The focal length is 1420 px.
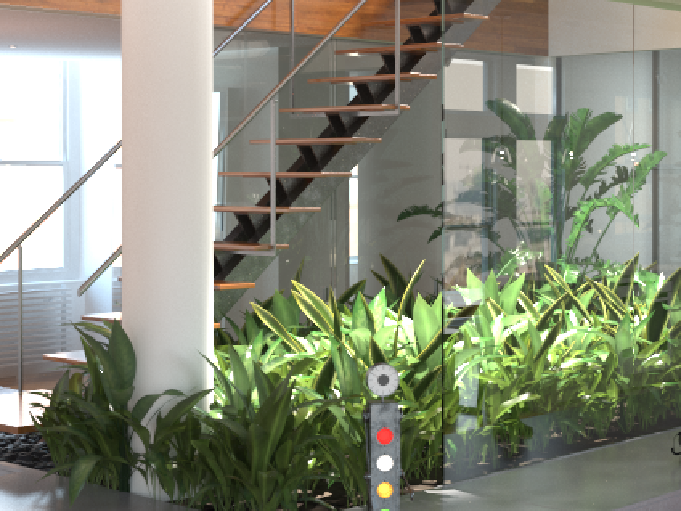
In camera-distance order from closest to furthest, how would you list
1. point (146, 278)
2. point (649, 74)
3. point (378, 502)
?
1. point (378, 502)
2. point (146, 278)
3. point (649, 74)

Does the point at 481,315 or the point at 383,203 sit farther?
the point at 383,203

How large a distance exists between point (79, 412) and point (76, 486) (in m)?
0.41

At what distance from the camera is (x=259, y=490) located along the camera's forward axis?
15.4 ft

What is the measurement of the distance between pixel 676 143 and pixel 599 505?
198 cm

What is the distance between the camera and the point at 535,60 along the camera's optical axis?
5.52 metres

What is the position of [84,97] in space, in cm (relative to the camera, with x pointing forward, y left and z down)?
(1123, 196, -123)

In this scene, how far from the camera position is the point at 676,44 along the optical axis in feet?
20.3

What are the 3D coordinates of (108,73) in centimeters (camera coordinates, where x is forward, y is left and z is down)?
(1099, 174, -138)

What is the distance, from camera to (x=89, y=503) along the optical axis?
16.8ft

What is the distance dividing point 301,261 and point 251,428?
11.0 ft

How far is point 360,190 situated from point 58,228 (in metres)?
3.76

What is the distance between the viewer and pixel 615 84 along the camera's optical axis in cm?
588

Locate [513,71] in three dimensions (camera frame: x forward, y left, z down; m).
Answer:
(5.43, -0.66, -0.71)

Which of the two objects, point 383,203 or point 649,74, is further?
point 383,203

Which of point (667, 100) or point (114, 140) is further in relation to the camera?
point (114, 140)

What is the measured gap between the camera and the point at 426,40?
303 inches

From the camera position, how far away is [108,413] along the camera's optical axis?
16.3ft

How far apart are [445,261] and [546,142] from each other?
0.74 meters

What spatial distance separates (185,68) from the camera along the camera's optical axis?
17.1 feet

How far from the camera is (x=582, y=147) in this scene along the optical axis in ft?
18.8

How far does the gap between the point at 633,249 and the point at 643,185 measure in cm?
28

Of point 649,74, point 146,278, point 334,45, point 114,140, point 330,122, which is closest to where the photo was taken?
point 146,278
